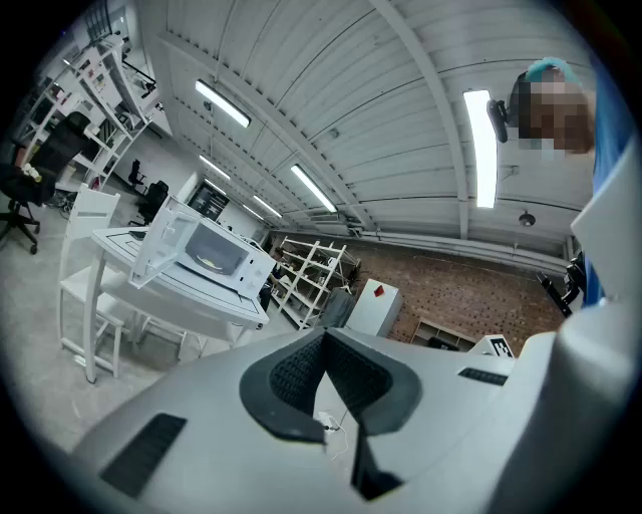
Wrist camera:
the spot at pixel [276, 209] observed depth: 471 cm
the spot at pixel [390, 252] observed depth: 289 cm
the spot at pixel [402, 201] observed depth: 223 cm
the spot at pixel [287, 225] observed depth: 512 cm
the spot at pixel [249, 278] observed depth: 69 cm
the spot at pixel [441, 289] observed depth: 197 cm
